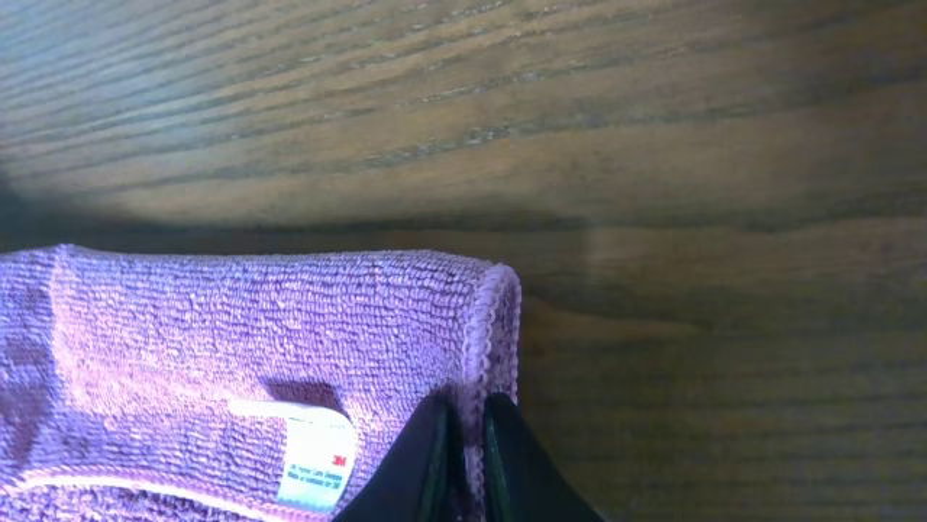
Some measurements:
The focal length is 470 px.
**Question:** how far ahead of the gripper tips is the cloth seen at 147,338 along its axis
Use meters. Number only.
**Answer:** 0.034

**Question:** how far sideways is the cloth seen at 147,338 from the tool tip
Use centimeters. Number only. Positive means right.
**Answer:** -8.5

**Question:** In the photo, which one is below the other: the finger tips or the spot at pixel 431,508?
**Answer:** the spot at pixel 431,508

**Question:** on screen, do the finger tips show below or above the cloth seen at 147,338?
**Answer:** below

